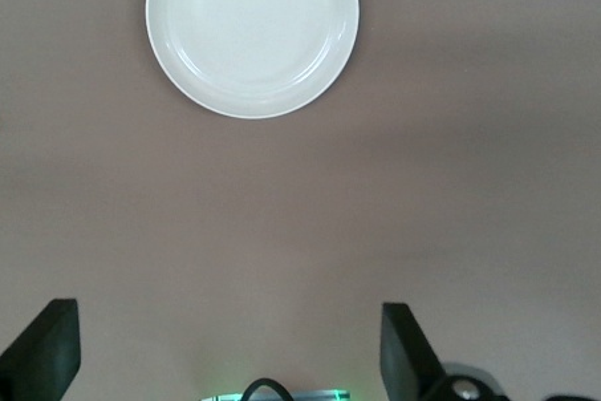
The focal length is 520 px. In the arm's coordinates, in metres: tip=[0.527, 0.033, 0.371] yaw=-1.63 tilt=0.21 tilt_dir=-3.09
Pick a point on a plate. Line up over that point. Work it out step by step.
Plate: at (252, 8)
Spot straight below the gripper: (245, 69)
Gap right in the picture ≈ 0.008 m
Gap up in the picture ≈ 0.060 m
Picture right, in the arm's axes = (cos(yaw), sin(yaw)) = (cos(-1.63), sin(-1.63)) = (-0.059, -0.998)
Picture up, in the arm's axes = (-sin(yaw), cos(yaw)) = (0.998, -0.059)
Move = gap right · picture right + gap up · picture up = 0.008 · (-0.059, -0.998) + 0.060 · (0.998, -0.059) = (0.059, -0.012) m
New position = tip + move = (0.527, 0.033) + (0.059, -0.012) = (0.586, 0.021) m
Length of the move = √(0.059² + (-0.012)²) = 0.060 m
Already lined up (within 0.02 m)? 0.060 ≥ 0.02, so no
